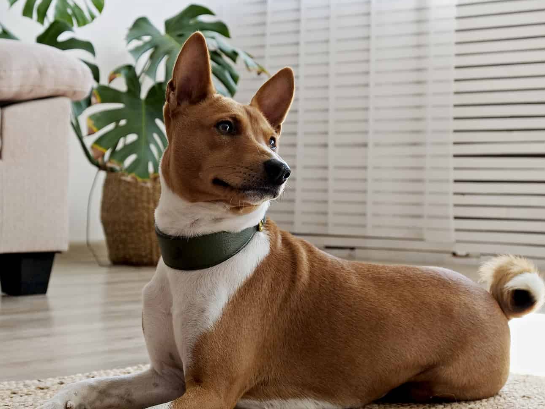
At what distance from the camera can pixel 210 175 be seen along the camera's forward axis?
1.38m

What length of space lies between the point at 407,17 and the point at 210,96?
3501mm

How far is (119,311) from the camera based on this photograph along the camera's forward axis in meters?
2.76

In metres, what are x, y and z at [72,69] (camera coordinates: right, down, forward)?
(-0.65, -0.44, 2.99)

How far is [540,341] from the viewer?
2354mm

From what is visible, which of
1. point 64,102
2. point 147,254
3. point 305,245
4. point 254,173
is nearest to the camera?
point 254,173

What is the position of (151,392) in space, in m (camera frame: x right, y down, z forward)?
(-0.20, 0.30, 1.50)

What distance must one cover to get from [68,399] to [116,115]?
9.38 ft

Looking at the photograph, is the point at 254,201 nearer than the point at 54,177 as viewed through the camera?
Yes

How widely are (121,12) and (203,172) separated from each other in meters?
3.95

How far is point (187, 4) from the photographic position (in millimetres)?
5480

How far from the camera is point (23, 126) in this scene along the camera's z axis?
2912 mm

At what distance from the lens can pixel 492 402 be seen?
5.40 ft

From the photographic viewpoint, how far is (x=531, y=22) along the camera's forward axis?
14.8 ft

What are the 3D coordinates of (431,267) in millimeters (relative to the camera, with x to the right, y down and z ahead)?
(294, 116, 1721)

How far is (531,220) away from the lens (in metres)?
4.53

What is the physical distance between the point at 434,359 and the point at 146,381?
49cm

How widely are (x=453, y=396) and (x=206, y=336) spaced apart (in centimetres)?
50

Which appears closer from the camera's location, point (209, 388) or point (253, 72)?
point (209, 388)

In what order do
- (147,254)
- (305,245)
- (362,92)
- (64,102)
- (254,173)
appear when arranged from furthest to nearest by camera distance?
(362,92) → (147,254) → (64,102) → (305,245) → (254,173)

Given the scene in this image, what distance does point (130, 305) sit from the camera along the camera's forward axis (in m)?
2.90

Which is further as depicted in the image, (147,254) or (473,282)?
(147,254)

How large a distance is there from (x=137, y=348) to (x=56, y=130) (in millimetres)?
1102
